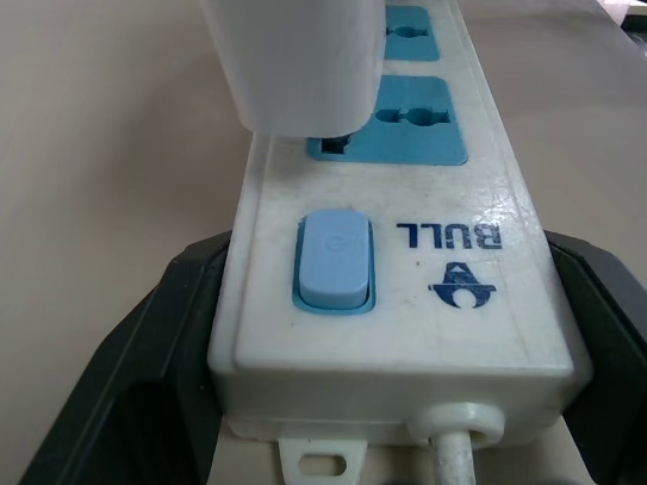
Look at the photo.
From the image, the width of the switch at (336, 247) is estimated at 1.1 centimetres.
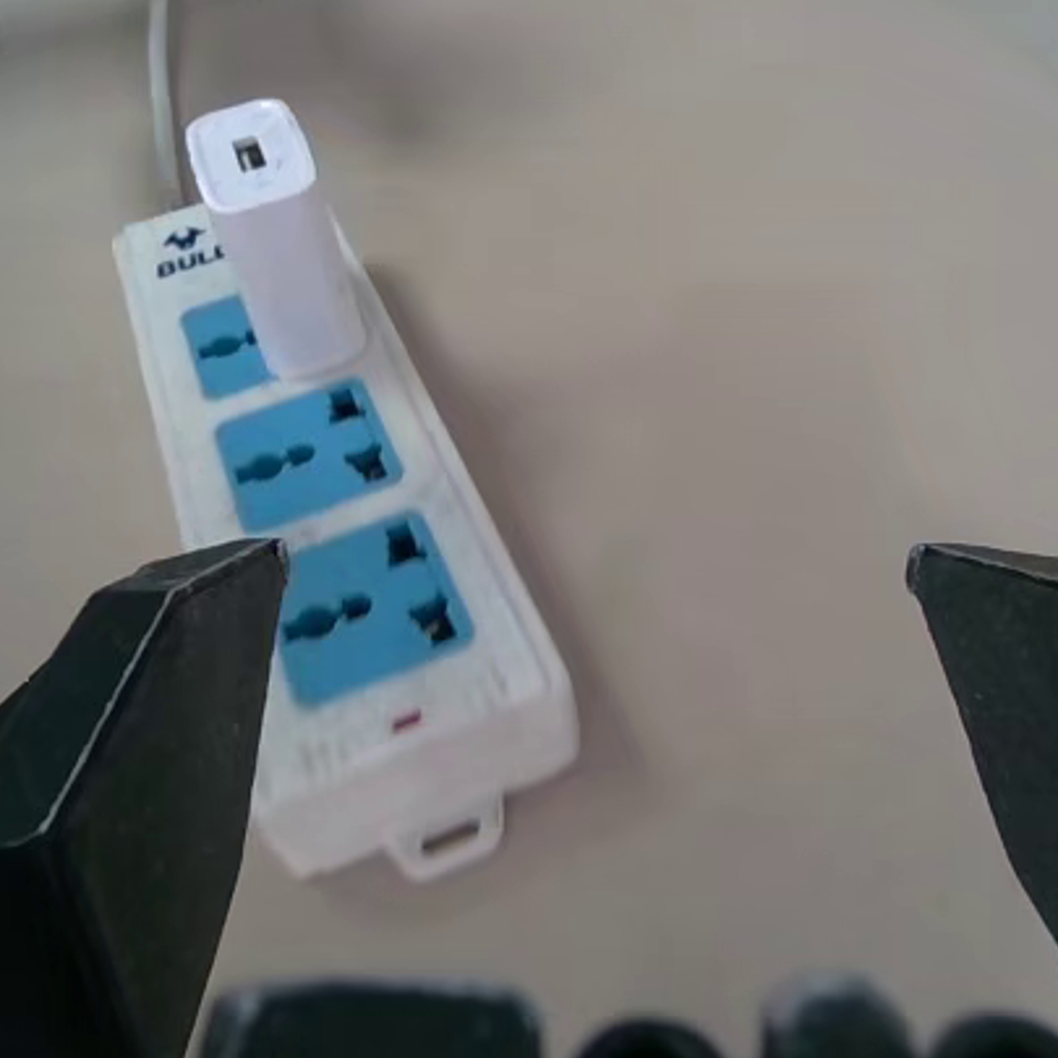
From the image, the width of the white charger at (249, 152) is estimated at 2.4 centimetres.
